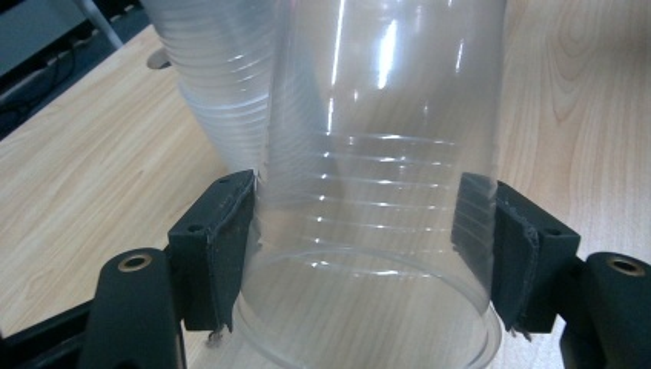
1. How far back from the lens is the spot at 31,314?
21.2 centimeters
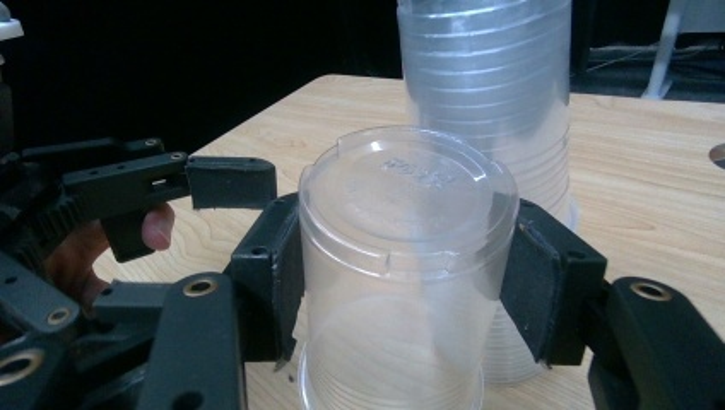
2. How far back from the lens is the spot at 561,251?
7.4 centimeters
